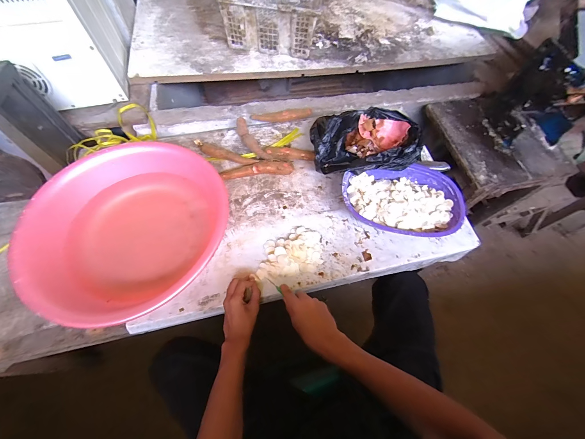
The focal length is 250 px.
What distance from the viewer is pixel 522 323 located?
49.70 inches

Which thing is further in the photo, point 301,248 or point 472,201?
point 472,201

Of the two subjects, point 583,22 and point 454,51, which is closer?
point 583,22

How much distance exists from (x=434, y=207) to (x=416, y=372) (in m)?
0.391

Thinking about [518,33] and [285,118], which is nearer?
[285,118]

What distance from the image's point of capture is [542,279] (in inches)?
50.28

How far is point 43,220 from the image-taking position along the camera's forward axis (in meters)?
0.550

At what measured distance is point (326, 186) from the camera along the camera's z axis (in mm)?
729

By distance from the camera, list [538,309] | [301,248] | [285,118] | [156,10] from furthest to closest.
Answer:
1. [538,309]
2. [156,10]
3. [285,118]
4. [301,248]

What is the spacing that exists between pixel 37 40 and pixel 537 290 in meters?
2.145

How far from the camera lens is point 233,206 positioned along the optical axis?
685 millimetres

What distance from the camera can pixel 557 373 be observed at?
4.138 feet

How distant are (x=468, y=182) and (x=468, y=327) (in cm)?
90.1

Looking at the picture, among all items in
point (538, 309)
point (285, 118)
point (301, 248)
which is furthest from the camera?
point (538, 309)

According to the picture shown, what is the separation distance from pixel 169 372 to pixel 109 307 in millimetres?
202

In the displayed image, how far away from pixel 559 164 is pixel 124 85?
1.402 meters

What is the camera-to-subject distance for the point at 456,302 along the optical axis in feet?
4.195

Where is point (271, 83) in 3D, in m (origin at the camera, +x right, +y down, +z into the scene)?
(-0.137, -0.898, 1.651)

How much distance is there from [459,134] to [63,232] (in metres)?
1.147

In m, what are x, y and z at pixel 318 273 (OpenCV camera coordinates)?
(0.064, 0.131, 0.609)

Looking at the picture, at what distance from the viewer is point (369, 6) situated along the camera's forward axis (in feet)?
3.767

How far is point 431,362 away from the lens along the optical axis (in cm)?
52.3

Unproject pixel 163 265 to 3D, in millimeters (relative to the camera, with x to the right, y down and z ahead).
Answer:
(-316, 113, 610)
